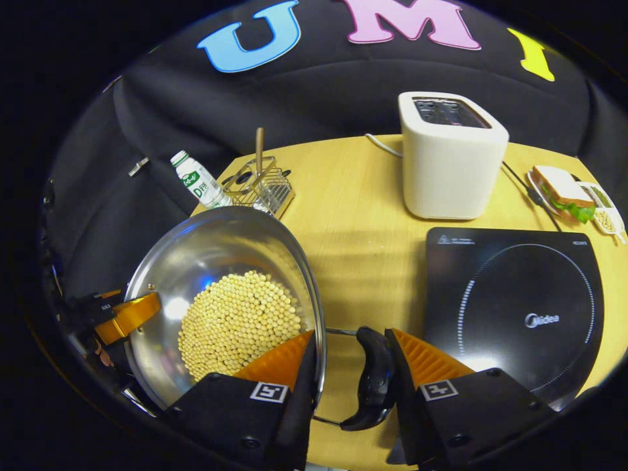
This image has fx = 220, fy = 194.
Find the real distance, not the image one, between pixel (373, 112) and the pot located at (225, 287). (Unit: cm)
62.3 centimeters
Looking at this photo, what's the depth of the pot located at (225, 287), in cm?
21.4 centimeters
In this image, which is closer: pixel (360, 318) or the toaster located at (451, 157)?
the toaster located at (451, 157)
